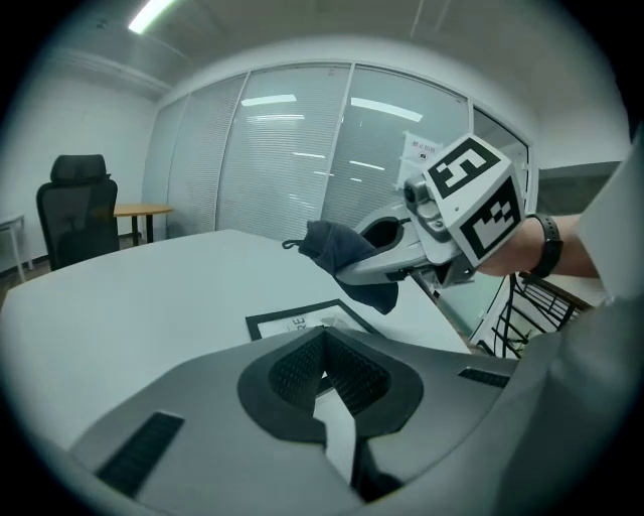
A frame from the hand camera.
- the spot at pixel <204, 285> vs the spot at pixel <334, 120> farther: spot at pixel <334, 120>
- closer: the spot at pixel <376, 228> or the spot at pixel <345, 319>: spot at pixel <376, 228>
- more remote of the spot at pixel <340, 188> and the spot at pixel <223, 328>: spot at pixel <340, 188>
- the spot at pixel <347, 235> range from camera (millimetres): 165
